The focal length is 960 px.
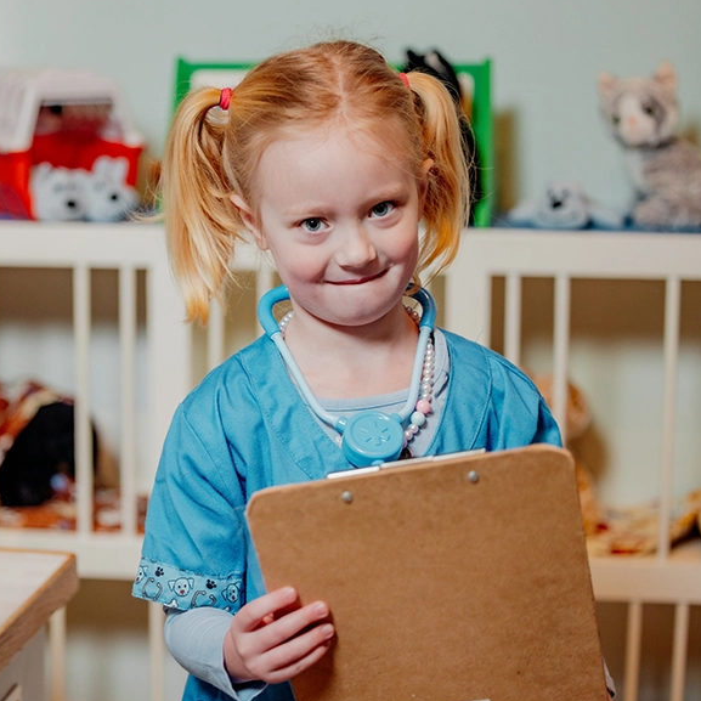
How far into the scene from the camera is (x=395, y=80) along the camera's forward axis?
2.58 feet

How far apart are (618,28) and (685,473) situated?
31.2 inches

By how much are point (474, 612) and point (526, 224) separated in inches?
37.9

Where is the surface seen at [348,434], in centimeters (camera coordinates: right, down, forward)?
(0, 7, 75)

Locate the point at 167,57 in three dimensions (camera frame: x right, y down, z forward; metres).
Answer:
(-0.33, -0.52, 1.70)

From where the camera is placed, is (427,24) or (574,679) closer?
(574,679)

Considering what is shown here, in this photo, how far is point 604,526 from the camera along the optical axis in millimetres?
1587

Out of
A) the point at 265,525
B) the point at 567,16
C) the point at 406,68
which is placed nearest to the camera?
the point at 265,525

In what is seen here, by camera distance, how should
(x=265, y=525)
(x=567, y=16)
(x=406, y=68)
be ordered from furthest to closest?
(x=567, y=16)
(x=406, y=68)
(x=265, y=525)

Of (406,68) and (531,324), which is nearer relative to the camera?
(406,68)

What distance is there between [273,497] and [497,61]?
4.06ft

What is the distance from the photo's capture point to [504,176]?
5.54 ft

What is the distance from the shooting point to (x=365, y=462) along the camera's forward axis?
29.2 inches

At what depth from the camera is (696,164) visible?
59.6 inches

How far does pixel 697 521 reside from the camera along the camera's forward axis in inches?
61.9

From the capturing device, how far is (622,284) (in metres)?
1.72

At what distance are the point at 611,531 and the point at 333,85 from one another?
1063 mm

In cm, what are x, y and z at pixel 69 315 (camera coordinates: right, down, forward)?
(-53, -7, 180)

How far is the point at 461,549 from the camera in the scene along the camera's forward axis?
648 millimetres

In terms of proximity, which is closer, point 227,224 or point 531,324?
point 227,224

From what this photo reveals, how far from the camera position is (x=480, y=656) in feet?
2.19

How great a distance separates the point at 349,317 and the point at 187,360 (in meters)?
0.78

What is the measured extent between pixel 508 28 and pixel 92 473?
1049mm
